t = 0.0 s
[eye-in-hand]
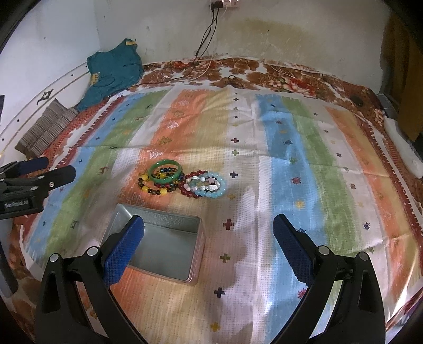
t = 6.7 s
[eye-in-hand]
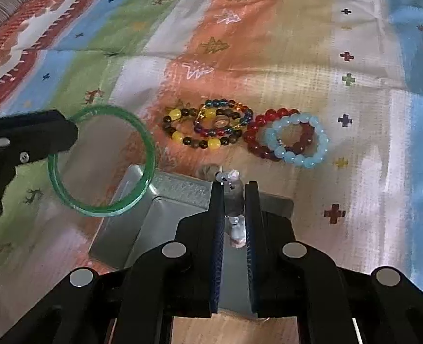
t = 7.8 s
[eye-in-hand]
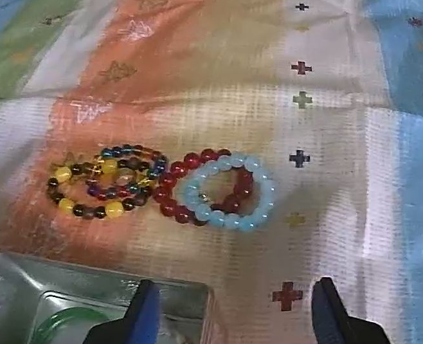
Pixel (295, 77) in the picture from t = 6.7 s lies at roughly thirty-four centimetres from the camera.
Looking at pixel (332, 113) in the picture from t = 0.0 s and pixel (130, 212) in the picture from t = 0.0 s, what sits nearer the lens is pixel (130, 212) in the picture from t = 0.0 s.
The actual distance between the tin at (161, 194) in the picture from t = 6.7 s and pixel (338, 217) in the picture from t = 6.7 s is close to seventeen centimetres.
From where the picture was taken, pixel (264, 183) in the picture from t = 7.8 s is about twenty-nine centimetres away.
